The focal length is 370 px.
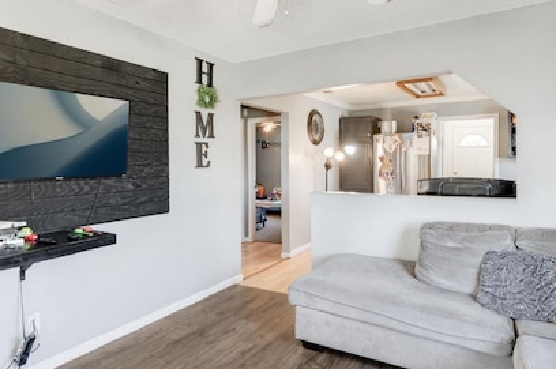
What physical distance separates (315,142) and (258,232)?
2.08 metres

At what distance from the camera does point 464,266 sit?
8.02 ft

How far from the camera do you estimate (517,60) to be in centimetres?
258

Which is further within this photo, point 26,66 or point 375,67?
point 375,67

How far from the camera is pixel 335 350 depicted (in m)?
2.66

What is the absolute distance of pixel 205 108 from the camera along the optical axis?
3569 millimetres

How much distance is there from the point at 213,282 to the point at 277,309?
769 millimetres

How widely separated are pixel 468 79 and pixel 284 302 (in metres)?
2.49

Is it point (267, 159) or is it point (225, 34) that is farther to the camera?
point (267, 159)

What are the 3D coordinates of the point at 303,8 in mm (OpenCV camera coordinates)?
(181, -1251, 2550)

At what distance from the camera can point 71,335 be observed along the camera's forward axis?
2604 millimetres

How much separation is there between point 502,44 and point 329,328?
93.7 inches

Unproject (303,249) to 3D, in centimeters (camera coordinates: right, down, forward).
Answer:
(37, 92, 539)

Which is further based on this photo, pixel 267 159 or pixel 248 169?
pixel 267 159

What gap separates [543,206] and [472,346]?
120 centimetres

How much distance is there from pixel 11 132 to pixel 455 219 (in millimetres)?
3061

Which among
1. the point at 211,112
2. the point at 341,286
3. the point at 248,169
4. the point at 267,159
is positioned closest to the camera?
the point at 341,286

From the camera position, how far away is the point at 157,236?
3.17 meters

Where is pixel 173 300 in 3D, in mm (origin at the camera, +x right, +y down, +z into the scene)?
(-915, 1011, 3351)

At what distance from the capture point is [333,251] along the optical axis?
3503 millimetres

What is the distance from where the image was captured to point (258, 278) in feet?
14.0

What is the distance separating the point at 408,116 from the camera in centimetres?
635

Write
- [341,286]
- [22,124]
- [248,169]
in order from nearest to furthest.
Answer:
[22,124], [341,286], [248,169]
